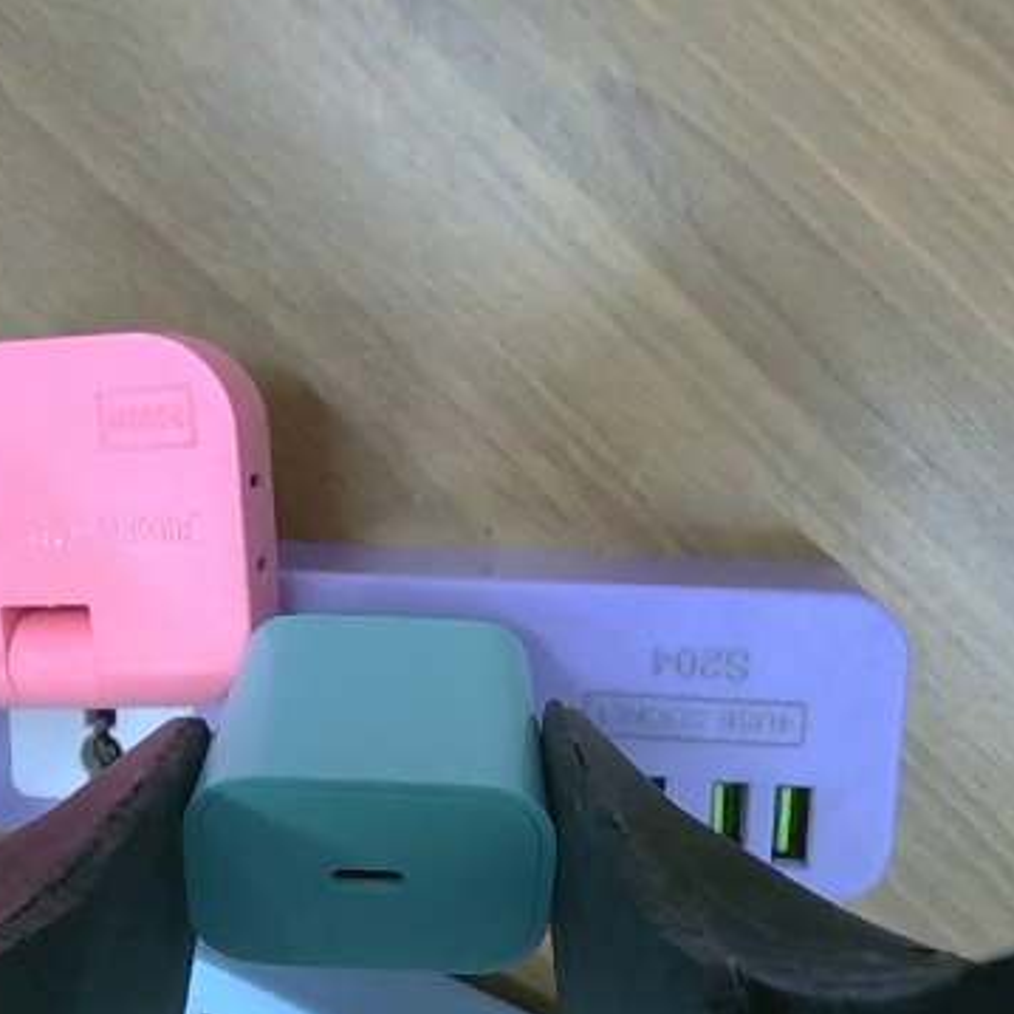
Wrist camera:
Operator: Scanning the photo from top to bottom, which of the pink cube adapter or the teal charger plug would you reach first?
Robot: the pink cube adapter
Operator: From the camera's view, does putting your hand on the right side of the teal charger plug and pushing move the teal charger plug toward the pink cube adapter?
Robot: yes
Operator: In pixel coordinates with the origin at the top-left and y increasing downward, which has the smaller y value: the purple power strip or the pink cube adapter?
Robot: the pink cube adapter
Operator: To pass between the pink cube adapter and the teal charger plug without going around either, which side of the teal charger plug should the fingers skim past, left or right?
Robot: left
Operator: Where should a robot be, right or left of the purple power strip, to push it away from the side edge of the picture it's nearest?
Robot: right
